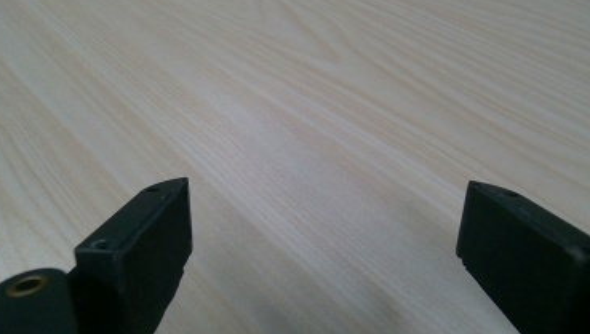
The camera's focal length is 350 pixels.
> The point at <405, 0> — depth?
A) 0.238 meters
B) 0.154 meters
A) 0.238 meters
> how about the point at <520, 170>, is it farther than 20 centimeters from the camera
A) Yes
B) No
B) No
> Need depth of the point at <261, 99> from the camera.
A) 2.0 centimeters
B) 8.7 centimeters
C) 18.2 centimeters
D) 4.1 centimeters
C) 18.2 centimeters
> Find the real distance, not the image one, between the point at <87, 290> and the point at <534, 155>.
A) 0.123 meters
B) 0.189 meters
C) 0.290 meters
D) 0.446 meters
B) 0.189 meters
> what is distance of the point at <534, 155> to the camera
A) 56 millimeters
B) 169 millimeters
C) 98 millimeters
B) 169 millimeters
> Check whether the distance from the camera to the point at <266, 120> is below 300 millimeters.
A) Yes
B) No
A) Yes
